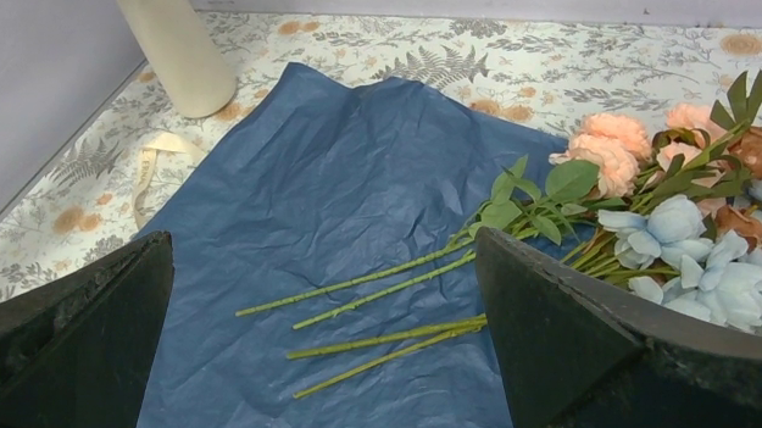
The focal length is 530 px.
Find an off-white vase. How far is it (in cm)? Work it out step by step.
Position in the image: (193, 70)
Edge pixels: (148, 59), (203, 26)
Span in the image = sqrt((203 - 148)^2 + (59 - 26)^2) = 64 px
Actual span ≈ 8.5 cm
Depth = focal length * actual span / span in the image = 530 * 8.5 / 64 = 70.4 cm
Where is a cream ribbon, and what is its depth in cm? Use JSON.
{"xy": [167, 143], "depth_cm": 74.7}
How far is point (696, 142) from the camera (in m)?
0.463
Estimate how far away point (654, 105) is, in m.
0.562
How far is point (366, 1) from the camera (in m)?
0.833
